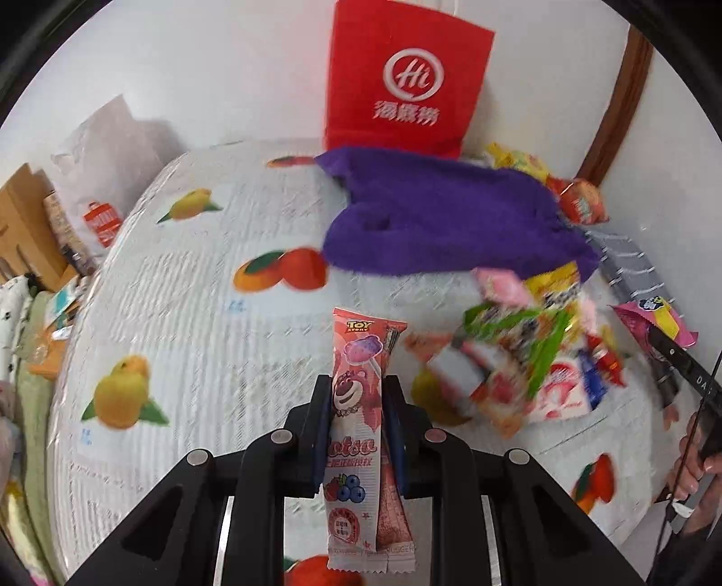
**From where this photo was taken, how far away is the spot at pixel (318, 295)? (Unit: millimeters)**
219

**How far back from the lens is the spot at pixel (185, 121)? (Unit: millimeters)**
345

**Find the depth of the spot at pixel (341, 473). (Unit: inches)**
3.5

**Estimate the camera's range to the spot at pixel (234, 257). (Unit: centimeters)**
23.6

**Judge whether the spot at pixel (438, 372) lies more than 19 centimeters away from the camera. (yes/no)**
no

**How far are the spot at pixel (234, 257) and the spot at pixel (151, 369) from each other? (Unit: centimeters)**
12.5

